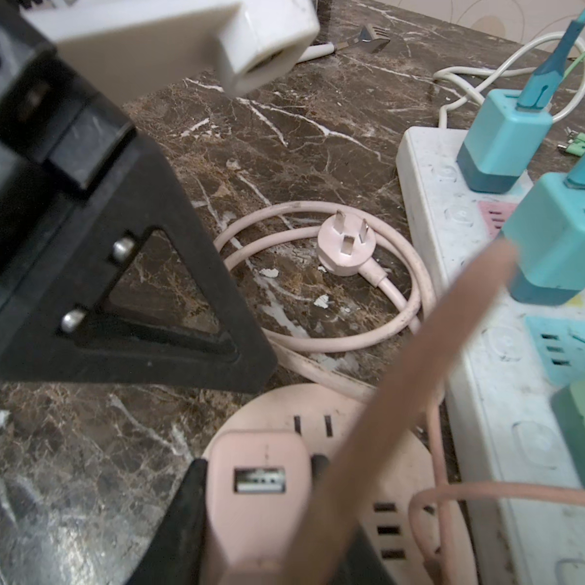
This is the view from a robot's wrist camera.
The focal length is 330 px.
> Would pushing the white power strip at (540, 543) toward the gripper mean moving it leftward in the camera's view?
Yes
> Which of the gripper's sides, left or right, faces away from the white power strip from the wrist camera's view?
Left
